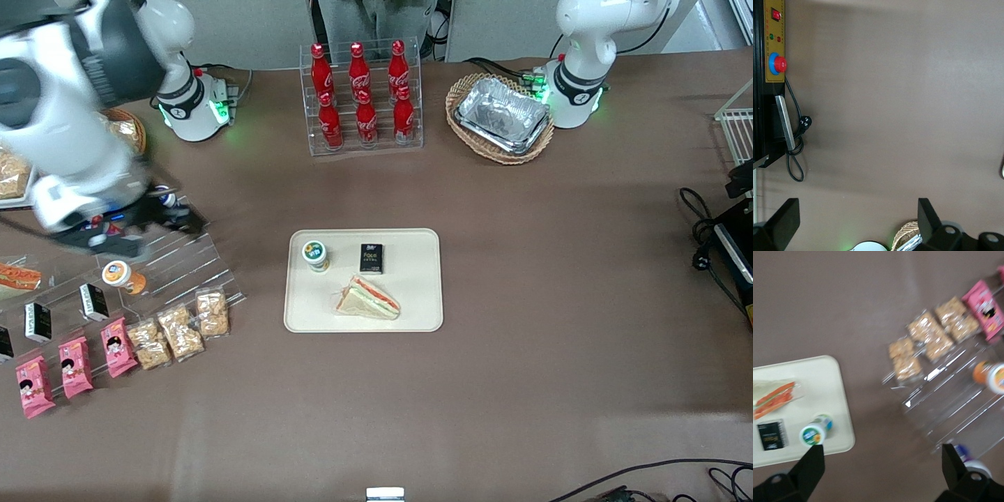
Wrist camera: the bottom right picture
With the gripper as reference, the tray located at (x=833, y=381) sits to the left.
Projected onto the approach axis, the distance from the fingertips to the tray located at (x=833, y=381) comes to 37.7cm.
